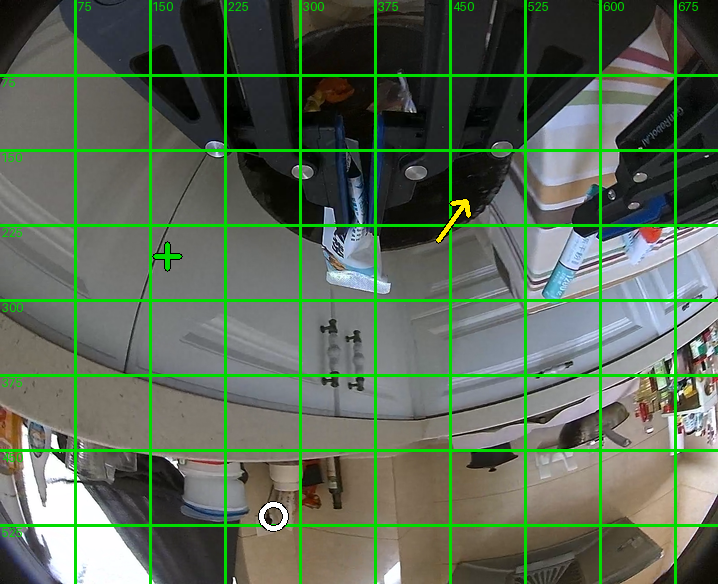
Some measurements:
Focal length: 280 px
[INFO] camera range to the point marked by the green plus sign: 24.9cm
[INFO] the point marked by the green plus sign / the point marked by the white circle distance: 98.8cm
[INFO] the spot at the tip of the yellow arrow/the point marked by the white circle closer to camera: the spot at the tip of the yellow arrow
